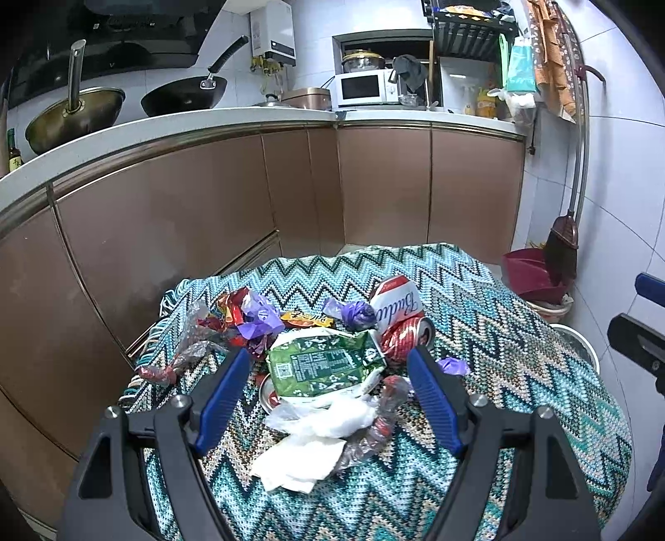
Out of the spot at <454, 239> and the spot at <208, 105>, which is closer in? The spot at <208, 105>.
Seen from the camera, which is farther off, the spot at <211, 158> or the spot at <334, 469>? The spot at <211, 158>.
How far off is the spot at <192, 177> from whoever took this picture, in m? 0.446m.
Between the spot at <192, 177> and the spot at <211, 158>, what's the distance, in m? 0.072m.
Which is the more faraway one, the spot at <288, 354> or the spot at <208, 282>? The spot at <208, 282>.
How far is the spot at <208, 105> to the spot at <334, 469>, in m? 0.984m.
